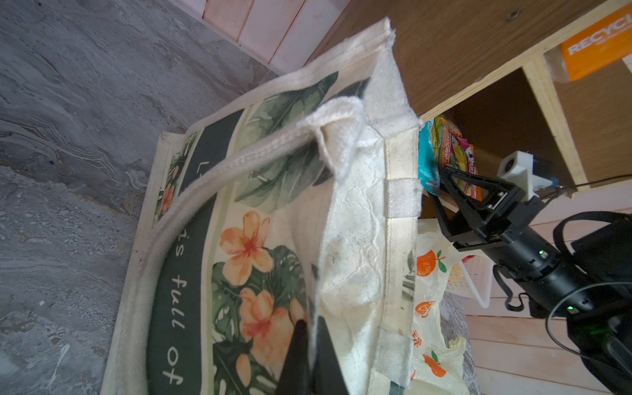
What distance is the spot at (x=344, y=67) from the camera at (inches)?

approximately 4.6 in

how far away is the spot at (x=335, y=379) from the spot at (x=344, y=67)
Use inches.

approximately 5.0 in

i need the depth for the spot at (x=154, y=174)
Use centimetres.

approximately 27.3 cm

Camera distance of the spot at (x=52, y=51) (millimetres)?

approximately 252 mm

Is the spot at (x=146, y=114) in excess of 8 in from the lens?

yes

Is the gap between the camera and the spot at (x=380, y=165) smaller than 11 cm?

no

